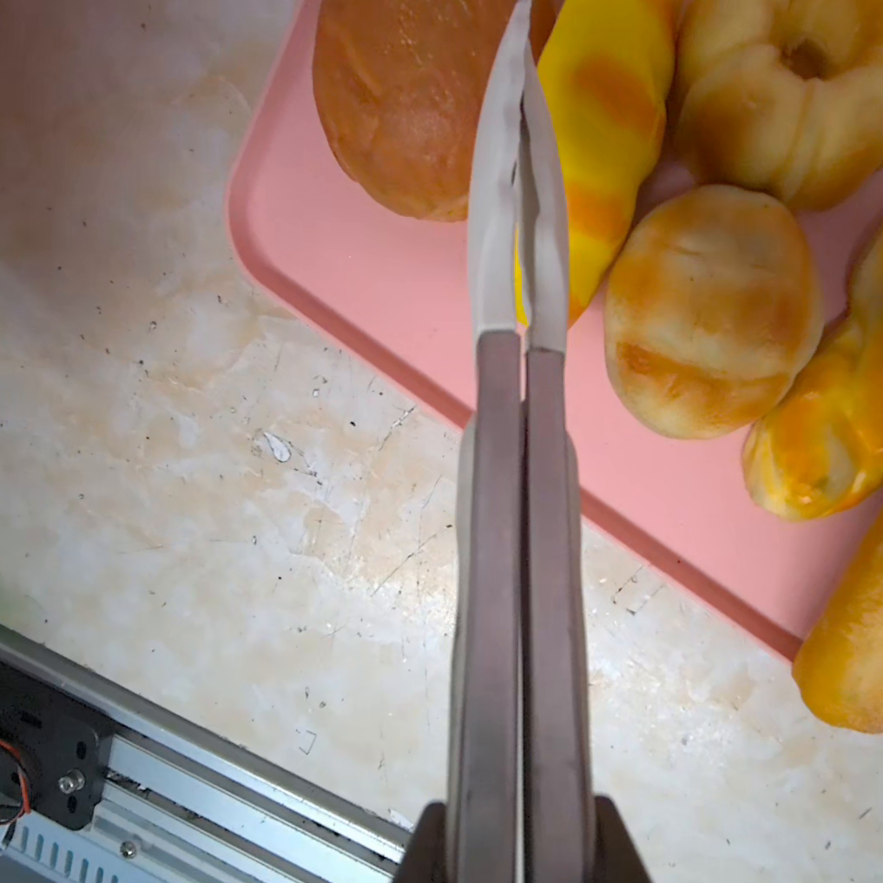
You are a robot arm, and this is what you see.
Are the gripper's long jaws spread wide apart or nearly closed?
Nearly closed
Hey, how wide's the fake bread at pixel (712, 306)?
The width across the fake bread at pixel (712, 306) works out to 0.071 m.
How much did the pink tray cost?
The photo doesn't show the tray's price, so I can't tell.
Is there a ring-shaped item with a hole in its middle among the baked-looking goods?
Yes, there is a ring-shaped one near the top right.
